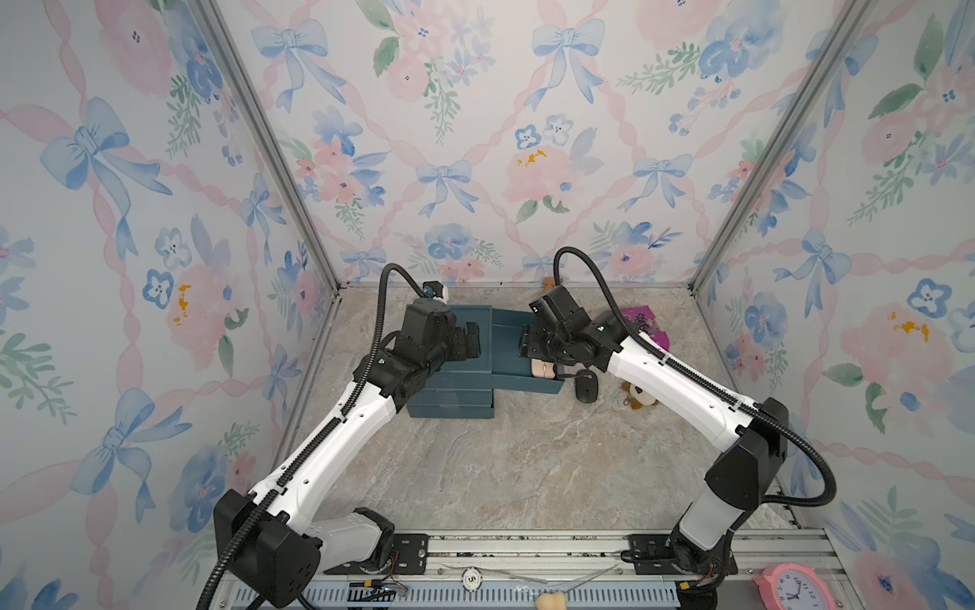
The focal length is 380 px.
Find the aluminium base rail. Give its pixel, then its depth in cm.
(596, 559), 76.7 cm
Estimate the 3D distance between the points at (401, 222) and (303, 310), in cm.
38.2
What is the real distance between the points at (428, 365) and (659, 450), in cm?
62.6
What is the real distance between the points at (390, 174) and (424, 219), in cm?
15.4
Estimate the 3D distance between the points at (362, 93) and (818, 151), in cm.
99.5
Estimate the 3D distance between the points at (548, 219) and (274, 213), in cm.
72.2
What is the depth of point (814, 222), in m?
0.823
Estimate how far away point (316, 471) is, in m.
0.431
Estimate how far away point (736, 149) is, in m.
0.931
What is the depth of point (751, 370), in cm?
102.4
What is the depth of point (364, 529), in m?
0.621
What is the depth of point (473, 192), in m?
1.028
